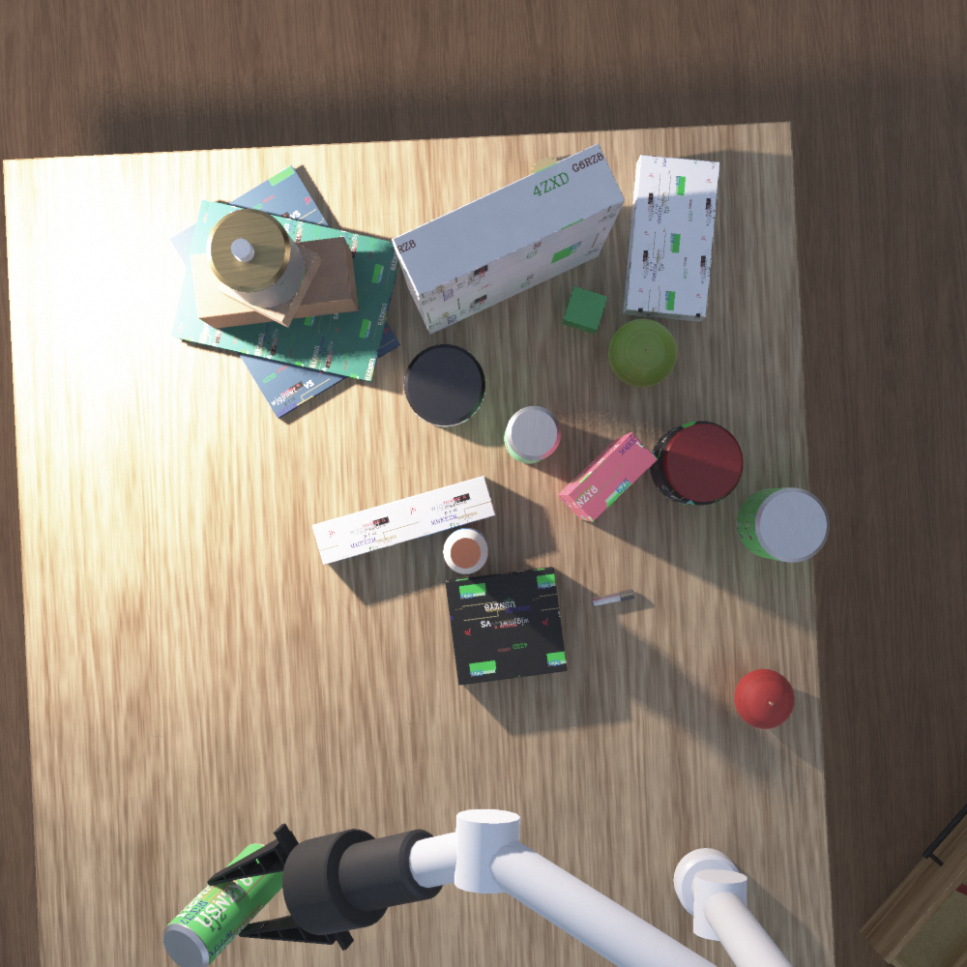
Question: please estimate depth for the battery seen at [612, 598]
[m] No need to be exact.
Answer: 1.5 meters.

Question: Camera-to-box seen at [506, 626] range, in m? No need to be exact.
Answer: 1.5 meters.

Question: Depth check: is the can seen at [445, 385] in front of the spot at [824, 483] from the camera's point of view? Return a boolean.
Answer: True

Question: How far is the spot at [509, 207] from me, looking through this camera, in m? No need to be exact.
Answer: 1.2 meters.

